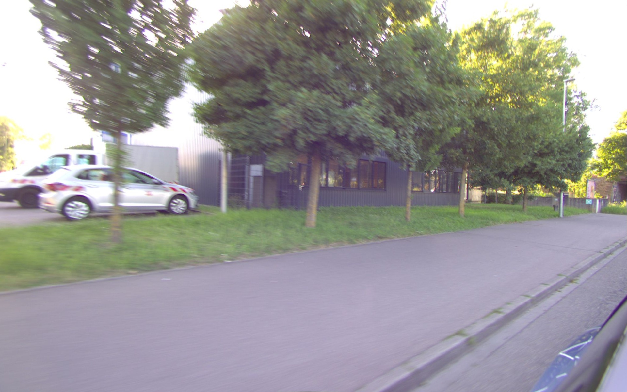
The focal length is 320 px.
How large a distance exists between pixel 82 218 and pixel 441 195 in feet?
74.2

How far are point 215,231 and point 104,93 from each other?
354 cm

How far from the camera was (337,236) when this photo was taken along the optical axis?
813 cm

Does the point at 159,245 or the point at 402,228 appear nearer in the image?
the point at 159,245

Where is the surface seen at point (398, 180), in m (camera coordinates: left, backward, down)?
(-5.65, -20.46, -0.70)

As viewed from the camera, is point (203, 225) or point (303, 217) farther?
point (303, 217)

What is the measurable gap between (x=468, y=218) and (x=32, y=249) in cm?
1406

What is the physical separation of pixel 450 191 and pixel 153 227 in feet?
75.4

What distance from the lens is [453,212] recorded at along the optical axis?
15.0 metres

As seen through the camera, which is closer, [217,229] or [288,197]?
[217,229]

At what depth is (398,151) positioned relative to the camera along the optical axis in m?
9.13

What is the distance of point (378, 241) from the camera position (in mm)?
8337

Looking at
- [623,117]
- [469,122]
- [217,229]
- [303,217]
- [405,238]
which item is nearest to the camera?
[217,229]

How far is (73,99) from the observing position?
5214 millimetres

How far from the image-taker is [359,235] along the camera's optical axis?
27.9 feet

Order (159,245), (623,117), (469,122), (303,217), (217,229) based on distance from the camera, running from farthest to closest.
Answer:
(623,117)
(469,122)
(303,217)
(217,229)
(159,245)

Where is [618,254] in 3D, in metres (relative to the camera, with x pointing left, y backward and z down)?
(-8.12, -8.51, 1.57)

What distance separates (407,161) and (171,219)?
7.04 meters

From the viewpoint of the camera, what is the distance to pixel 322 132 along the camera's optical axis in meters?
7.30

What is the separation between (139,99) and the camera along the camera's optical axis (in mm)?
5224

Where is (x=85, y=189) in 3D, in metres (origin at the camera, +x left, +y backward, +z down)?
(5.83, -8.45, -0.07)

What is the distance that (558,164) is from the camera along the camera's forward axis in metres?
17.9

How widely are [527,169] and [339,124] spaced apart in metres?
18.5
